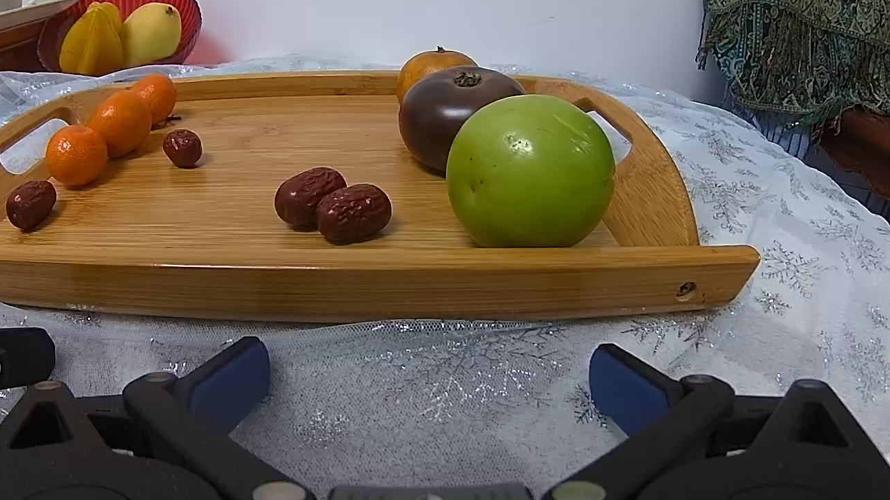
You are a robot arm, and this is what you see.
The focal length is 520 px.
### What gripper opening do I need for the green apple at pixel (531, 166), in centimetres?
5.8 cm

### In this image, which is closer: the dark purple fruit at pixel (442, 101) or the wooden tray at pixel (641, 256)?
The wooden tray

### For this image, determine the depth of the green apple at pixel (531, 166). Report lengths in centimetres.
15.8 cm

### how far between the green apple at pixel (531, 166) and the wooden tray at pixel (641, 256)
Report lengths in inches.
1.9 in

